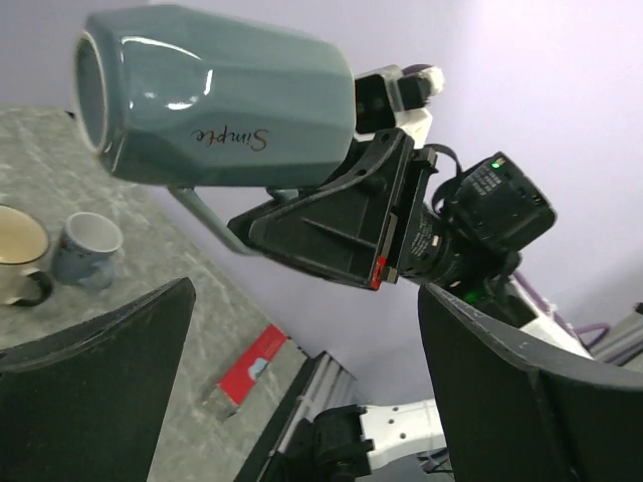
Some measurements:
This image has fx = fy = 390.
the surface at (296, 278) observed depth (millimetres): 801
lens-to-surface at (238, 289) distance (millimetres): 782
dist the surface at (183, 117) to the surface at (238, 289) (millimetres): 665
